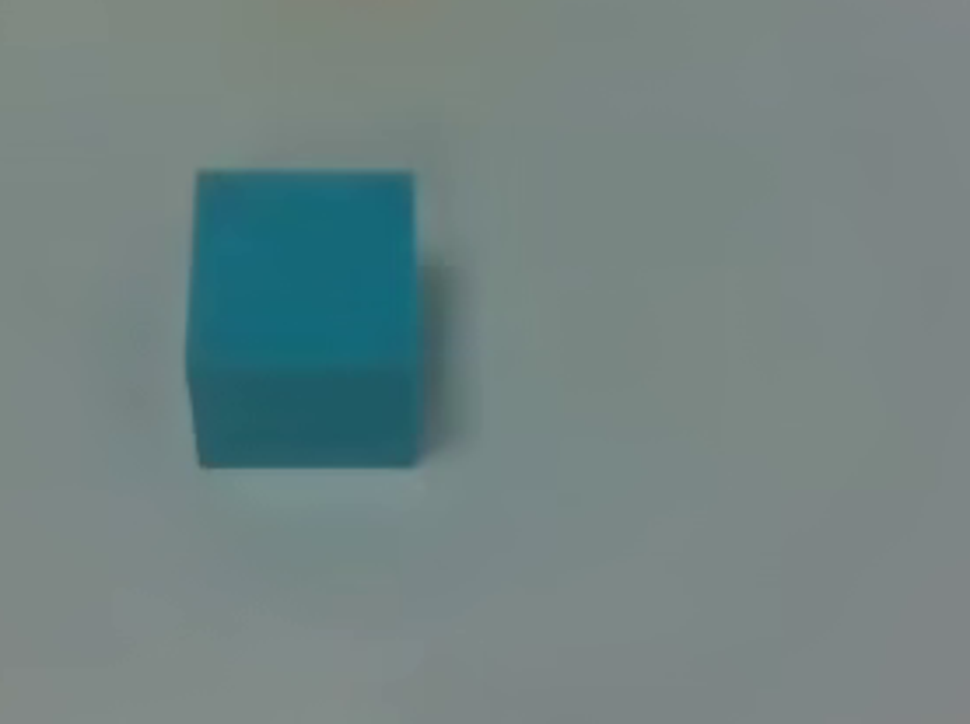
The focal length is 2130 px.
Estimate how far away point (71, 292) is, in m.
0.430
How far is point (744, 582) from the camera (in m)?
0.393
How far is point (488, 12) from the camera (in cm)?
47.4
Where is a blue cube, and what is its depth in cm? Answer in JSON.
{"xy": [306, 320], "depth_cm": 37.5}
